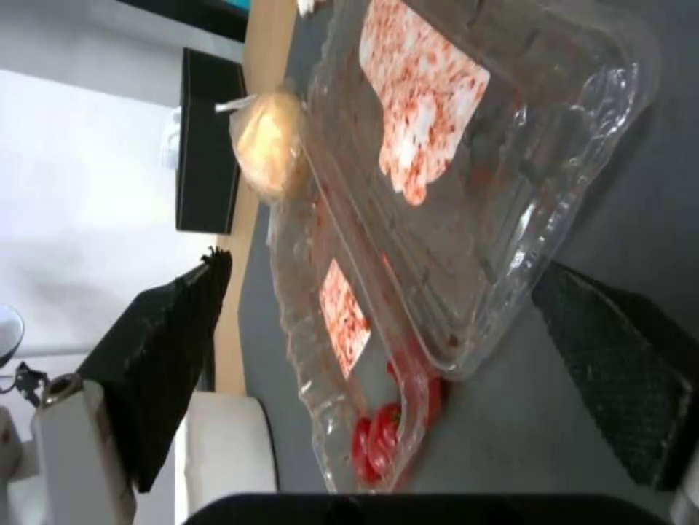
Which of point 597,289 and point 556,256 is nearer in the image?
point 597,289

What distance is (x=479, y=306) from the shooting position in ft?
0.51

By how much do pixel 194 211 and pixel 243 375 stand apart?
0.26 meters

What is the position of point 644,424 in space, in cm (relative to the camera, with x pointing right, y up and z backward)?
(6.2, -2.6, -7.5)

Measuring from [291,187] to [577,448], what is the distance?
25.7 cm

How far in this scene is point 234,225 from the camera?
650 mm

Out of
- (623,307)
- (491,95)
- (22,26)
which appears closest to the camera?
(623,307)

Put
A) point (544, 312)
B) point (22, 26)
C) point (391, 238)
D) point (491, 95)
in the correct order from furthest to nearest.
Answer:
1. point (22, 26)
2. point (391, 238)
3. point (491, 95)
4. point (544, 312)

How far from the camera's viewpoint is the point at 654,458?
72mm

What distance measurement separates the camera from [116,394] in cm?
7.3

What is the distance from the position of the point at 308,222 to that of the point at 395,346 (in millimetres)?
145

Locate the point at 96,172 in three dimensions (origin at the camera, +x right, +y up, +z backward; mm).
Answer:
(-522, 138, -720)

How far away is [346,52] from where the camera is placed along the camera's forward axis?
0.881 ft

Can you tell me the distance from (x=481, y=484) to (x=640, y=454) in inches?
3.53

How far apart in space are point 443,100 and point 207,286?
0.13 meters

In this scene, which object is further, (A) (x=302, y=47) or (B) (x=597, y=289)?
(A) (x=302, y=47)

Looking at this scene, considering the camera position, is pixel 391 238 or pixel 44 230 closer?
pixel 391 238

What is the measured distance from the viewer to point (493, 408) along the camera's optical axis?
0.15 m

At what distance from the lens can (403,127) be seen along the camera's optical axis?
8.06 inches

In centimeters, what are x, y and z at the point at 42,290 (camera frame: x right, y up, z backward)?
(-71.7, -4.9, -81.7)

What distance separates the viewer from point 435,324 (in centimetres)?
17.8

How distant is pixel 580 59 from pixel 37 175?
0.89m

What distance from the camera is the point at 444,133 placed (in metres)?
0.18
